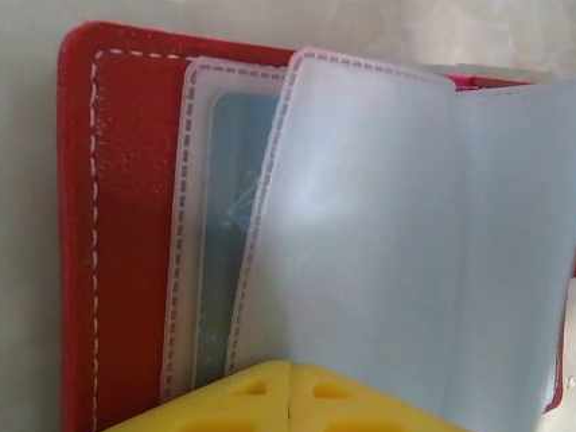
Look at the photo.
**Tell me the distance between the camera and the card holder near [125, 220].**
That's 7.0 cm.

**From where the camera sits, does point [339, 199] lie nearer than point [459, 24]?**
Yes

**How far are the card holder near [125, 220] and point [100, 310] from each other?**
That's roughly 1.3 cm.

